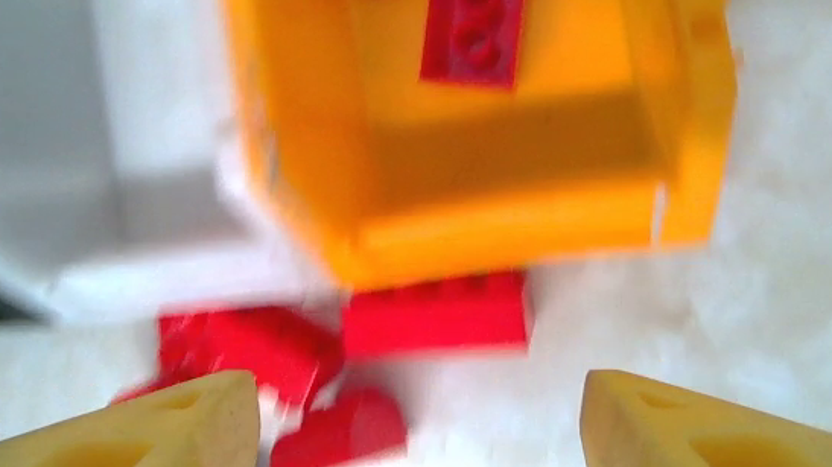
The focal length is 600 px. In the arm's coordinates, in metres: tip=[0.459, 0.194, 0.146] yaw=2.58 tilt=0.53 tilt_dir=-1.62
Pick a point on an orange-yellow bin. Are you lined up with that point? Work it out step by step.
Orange-yellow bin: at (659, 31)
Spot straight below the gripper: (507, 283)
Gap right in the image ≈ 0.044 m
Gap up in the image ≈ 0.074 m
Image right, in the arm's axes = (cos(yaw), sin(yaw)) = (cos(2.58), sin(2.58)) = (-0.846, 0.533)
Image up, in the arm's axes = (-sin(yaw), cos(yaw)) = (-0.533, -0.846)
Move = gap right · image right + gap up · image up = 0.044 · (-0.846, 0.533) + 0.074 · (-0.533, -0.846) = (-0.077, -0.039) m
Goal = tip + move = (0.459, 0.194) + (-0.077, -0.039) = (0.382, 0.155) m
Length of the move = √((-0.077)² + (-0.039)²) = 0.086 m
Lined up (within 0.02 m)? 0.086 ≥ 0.02, so no
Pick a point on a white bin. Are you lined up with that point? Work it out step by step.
White bin: at (35, 107)
Spot straight below the gripper: (507, 283)
Gap right in the image ≈ -0.179 m
Gap up in the image ≈ 0.063 m
Image right, in the arm's axes = (cos(yaw), sin(yaw)) = (cos(2.58), sin(2.58)) = (-0.846, 0.533)
Image up, in the arm's axes = (-sin(yaw), cos(yaw)) = (-0.533, -0.846)
Move = gap right · image right + gap up · image up = -0.179 · (-0.846, 0.533) + 0.063 · (-0.533, -0.846) = (0.118, -0.149) m
Goal = tip + move = (0.459, 0.194) + (0.118, -0.149) = (0.577, 0.045) m
Length of the move = √(0.118² + (-0.149)²) = 0.190 m
Lined up (within 0.02 m)? 0.190 ≥ 0.02, so no
